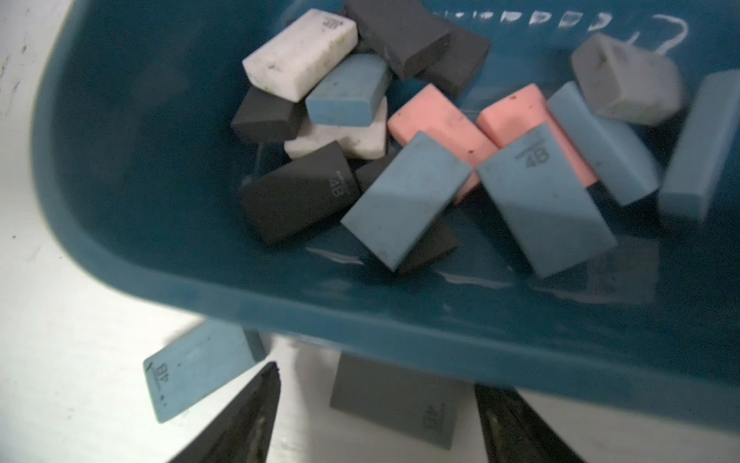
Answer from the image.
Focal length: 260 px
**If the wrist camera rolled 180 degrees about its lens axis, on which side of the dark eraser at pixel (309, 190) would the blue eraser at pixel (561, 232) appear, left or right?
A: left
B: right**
A: left

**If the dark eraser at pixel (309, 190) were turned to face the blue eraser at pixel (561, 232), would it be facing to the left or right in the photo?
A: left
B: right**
B: right

